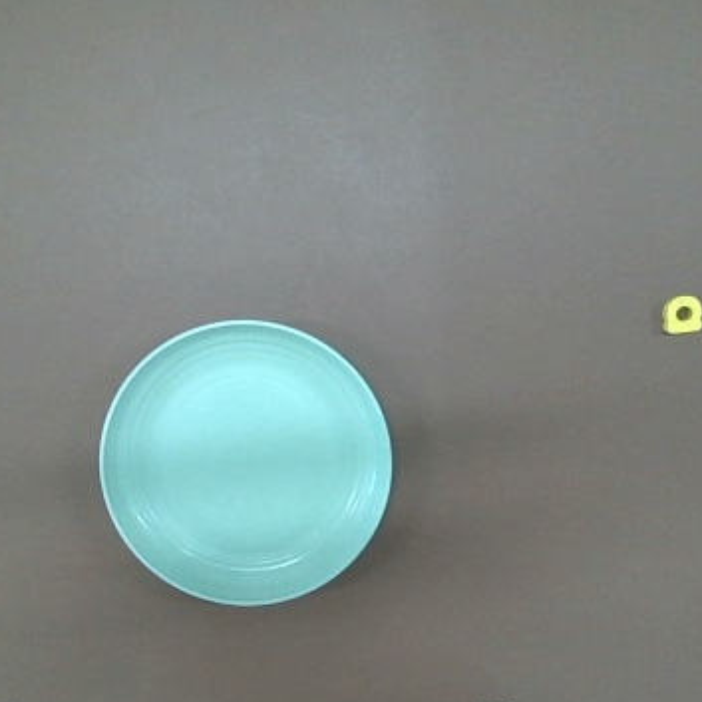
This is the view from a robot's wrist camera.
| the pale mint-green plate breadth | 197 mm. |
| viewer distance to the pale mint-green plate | 538 mm. |
